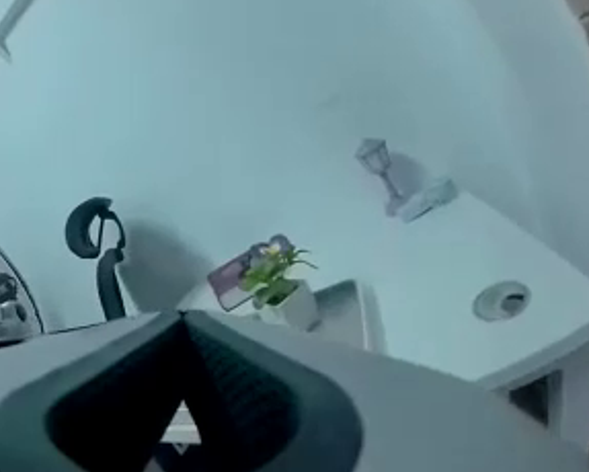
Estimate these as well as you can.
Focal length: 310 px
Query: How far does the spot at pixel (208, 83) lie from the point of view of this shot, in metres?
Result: 0.758 metres.
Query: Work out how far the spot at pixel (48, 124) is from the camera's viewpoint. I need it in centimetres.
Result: 87.4 centimetres.
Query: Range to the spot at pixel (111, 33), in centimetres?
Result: 72.4 centimetres.
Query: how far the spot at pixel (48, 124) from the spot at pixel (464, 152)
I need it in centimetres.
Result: 136.5 centimetres.
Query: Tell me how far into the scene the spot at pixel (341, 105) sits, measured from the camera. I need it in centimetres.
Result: 74.4 centimetres.
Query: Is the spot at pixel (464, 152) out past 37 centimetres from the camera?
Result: Yes.
